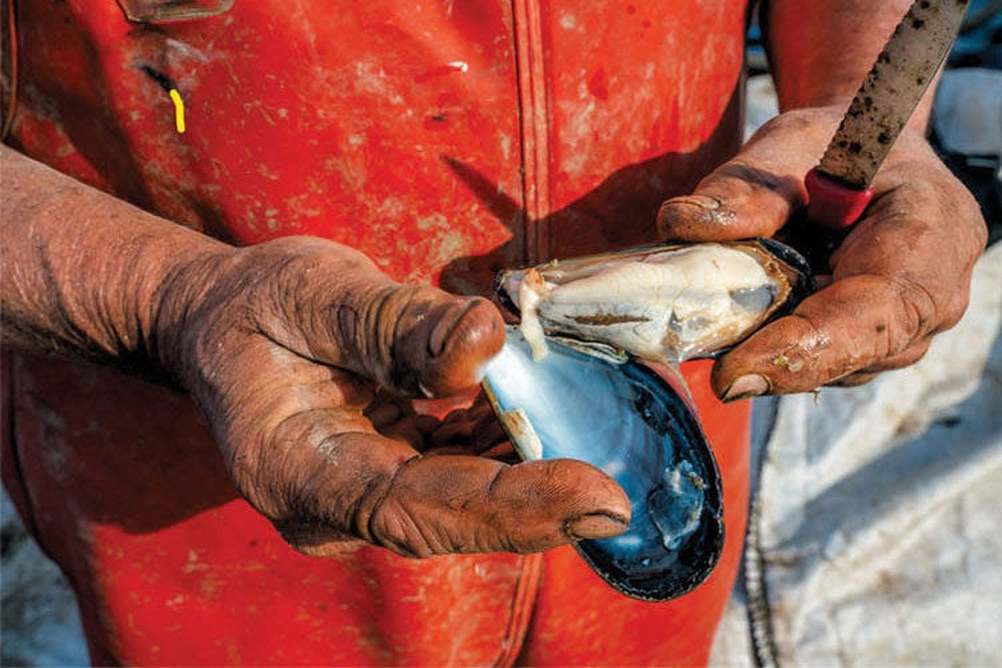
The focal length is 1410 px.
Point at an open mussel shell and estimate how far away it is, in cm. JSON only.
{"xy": [661, 295], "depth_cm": 42.8}
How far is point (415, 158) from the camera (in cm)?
44.2
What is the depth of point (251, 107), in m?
0.428
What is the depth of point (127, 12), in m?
0.413
